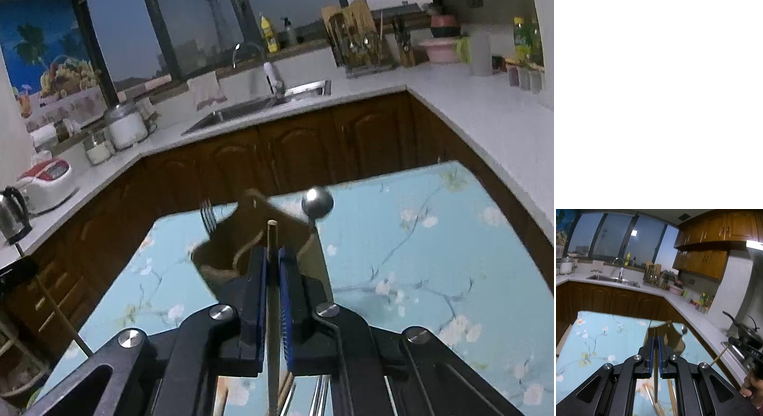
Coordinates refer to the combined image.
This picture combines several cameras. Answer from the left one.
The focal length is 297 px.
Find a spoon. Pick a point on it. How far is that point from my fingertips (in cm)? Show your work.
Where the fingertips would meet: at (271, 258), depth ~ 12.9 cm
Spoon: at (317, 203), depth ~ 31.4 cm
Forward = object depth - fingertip depth = 31.4 - 12.9 = 18.5 cm
Right of the fingertips ~ 5.1 cm
Down from the fingertips ~ -0.8 cm
Straight-line distance = sqrt(forward**2 + right**2 + down**2) = sqrt(18.5**2 + 5.1**2 + (-0.8)**2) = 19.2 cm
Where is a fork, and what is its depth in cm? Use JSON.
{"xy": [207, 215], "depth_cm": 37.9}
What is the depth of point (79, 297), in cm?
99.0
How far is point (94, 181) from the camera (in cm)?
135.8
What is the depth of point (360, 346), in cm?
6.4
